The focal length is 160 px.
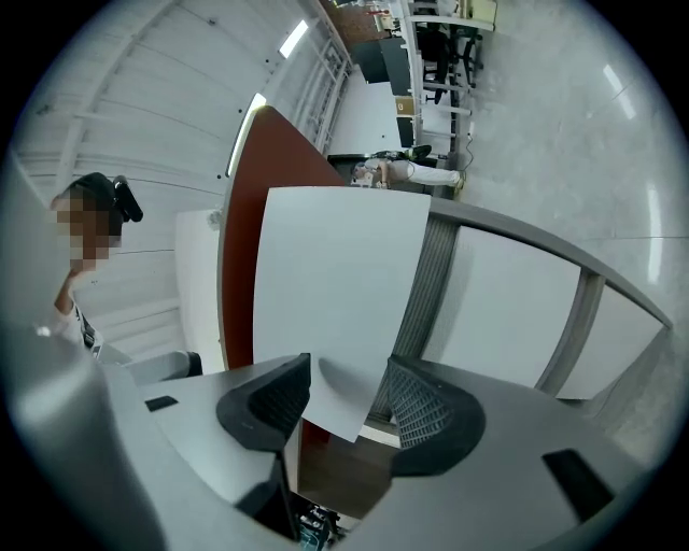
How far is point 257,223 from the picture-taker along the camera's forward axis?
149 millimetres

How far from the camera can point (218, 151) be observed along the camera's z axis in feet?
4.661

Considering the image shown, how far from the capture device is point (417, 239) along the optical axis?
100 mm

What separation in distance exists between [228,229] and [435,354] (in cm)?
20.2

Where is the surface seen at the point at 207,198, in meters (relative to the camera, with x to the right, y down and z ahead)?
(-1.705, -0.943, 1.514)

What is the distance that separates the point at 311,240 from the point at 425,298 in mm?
97

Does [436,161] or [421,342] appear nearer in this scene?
[421,342]

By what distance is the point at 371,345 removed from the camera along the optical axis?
0.114 meters

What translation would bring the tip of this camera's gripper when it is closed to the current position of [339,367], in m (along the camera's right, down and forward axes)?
(0.001, 0.022, 0.016)

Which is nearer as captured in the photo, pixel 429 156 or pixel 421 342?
pixel 421 342

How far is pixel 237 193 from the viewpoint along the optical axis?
11.9 cm

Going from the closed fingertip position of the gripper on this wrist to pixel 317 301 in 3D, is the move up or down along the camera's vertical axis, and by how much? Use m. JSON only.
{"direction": "up", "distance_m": 0.033}

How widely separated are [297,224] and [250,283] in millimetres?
88

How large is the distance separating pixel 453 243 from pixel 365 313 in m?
0.083

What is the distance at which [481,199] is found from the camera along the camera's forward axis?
1.105 m

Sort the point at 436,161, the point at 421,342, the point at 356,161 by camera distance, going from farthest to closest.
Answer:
1. the point at 356,161
2. the point at 436,161
3. the point at 421,342

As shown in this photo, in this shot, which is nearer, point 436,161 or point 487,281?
point 487,281

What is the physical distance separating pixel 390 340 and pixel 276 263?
108 millimetres

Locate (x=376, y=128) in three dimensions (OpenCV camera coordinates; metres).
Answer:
(0.625, -3.147, 2.748)

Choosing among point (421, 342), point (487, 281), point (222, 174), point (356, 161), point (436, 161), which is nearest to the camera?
point (487, 281)

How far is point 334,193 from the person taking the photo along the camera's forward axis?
0.110m

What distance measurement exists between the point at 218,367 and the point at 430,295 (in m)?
1.785

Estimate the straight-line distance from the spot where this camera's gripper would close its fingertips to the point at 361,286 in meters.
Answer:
0.049

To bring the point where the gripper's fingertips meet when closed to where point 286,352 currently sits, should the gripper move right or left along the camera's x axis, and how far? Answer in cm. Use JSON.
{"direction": "left", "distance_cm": 4.7}

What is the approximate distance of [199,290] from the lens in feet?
3.398

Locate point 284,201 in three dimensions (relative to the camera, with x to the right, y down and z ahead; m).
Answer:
(-0.051, -0.061, 0.122)

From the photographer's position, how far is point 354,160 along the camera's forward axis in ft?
10.108
